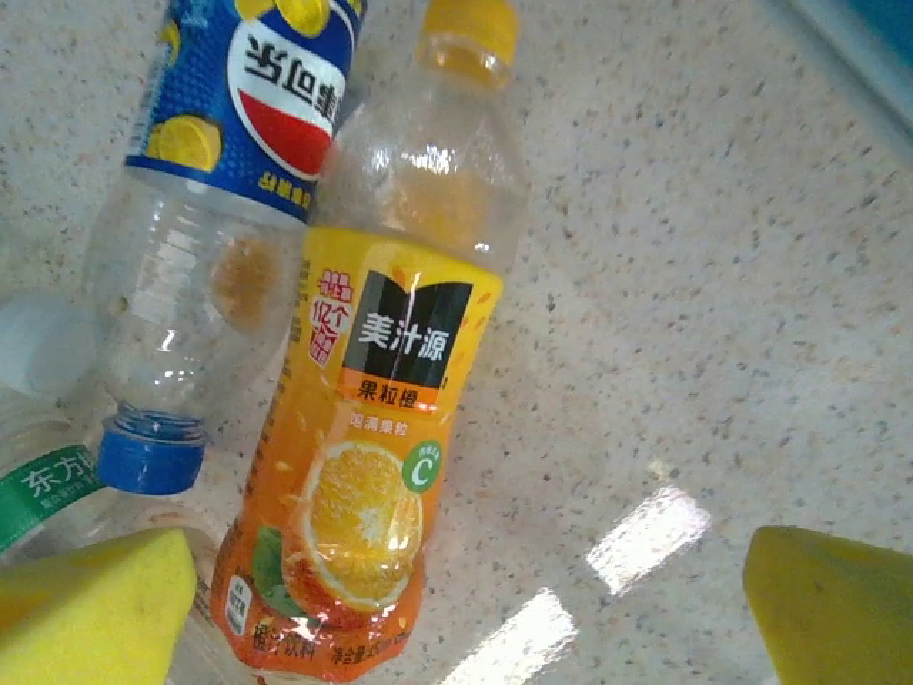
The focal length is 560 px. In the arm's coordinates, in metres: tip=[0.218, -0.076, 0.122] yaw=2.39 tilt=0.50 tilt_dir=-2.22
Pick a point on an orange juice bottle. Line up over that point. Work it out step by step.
Orange juice bottle: pixel (410, 243)
Where the gripper would land: (481, 452)
Gap right in the picture ≈ -0.016 m
Gap up in the picture ≈ 0.064 m
Picture right, in the arm's axes = (cos(yaw), sin(yaw)) = (cos(2.39), sin(2.39)) = (-0.731, 0.683)
Picture up, in the arm's axes = (-sin(yaw), cos(yaw)) = (-0.683, -0.731)
Move = gap right × picture right + gap up × picture up = -0.016 × (-0.731, 0.683) + 0.064 × (-0.683, -0.731) = (-0.032, -0.058) m
Goal = tip + move = (0.218, -0.076) + (-0.032, -0.058) = (0.186, -0.134) m
Distance to move = √((-0.032)² + (-0.058)²) = 0.066 m
Lined up before the move (within 0.02 m)? 0.066 ≥ 0.02, so no
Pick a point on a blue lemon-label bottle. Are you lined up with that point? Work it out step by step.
Blue lemon-label bottle: pixel (194, 246)
Where the gripper would land: (481, 452)
Gap right in the picture ≈ -0.083 m
Gap up in the picture ≈ 0.068 m
Picture right, in the arm's axes = (cos(yaw), sin(yaw)) = (cos(2.39), sin(2.39)) = (-0.731, 0.683)
Picture up, in the arm's axes = (-sin(yaw), cos(yaw)) = (-0.683, -0.731)
Move = gap right × picture right + gap up × picture up = -0.083 × (-0.731, 0.683) + 0.068 × (-0.683, -0.731) = (0.014, -0.106) m
Goal = tip + move = (0.218, -0.076) + (0.014, -0.106) = (0.232, -0.182) m
Distance to move = √(0.014² + (-0.106)²) = 0.107 m
Lined up (within 0.02 m)? 0.107 ≥ 0.02, so no
